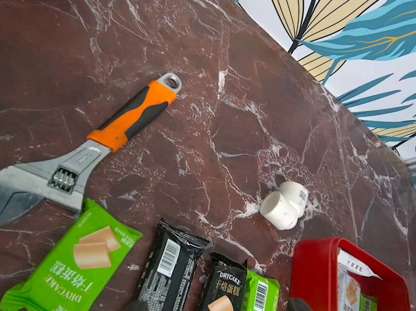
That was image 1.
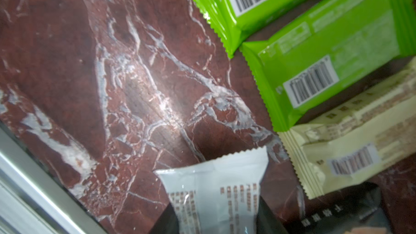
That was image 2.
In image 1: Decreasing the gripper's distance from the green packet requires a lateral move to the left.
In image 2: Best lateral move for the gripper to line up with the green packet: right.
